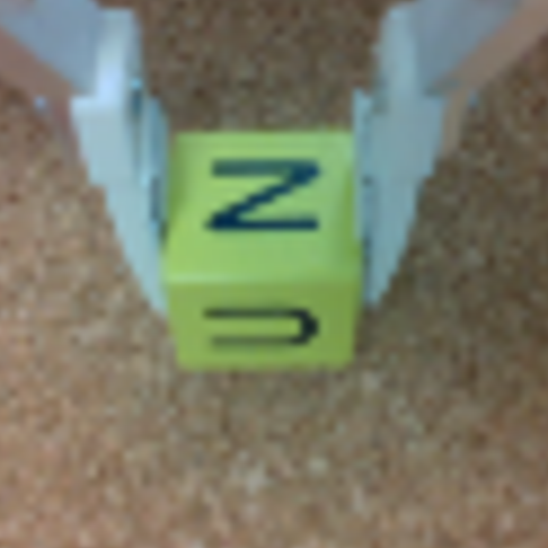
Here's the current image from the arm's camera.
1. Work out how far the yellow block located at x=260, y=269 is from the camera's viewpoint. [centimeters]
roughly 16.9 centimeters
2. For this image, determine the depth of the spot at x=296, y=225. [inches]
roughly 6.7 inches
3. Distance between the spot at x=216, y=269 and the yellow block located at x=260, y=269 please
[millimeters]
roughly 8 millimeters
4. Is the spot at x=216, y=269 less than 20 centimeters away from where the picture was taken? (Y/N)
Y
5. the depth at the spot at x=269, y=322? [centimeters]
roughly 18.3 centimeters
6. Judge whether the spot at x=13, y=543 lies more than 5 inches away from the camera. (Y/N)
Y
